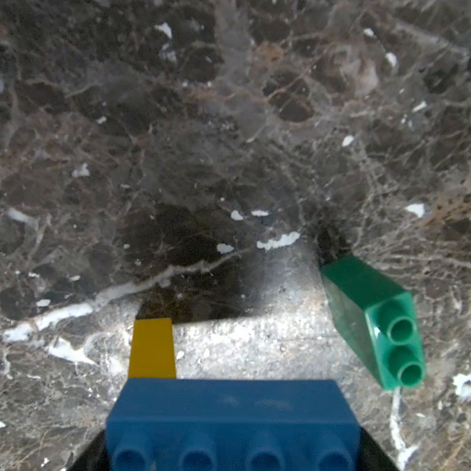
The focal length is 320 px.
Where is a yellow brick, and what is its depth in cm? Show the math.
Pixel: (154, 347)
Endpoints: (131, 348), (174, 348)
Span in pixels = 174 - 131 = 43 px
Actual span ≈ 1.6 cm
Distance = focal length × actual span / span in pixels = 320 × 1.6 / 43 = 11.9 cm
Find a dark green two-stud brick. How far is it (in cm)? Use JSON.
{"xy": [369, 318], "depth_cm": 10.2}
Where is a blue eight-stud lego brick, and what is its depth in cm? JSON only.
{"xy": [230, 424], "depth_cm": 7.8}
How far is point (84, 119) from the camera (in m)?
0.114
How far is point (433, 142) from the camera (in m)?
0.127
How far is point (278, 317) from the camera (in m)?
0.142
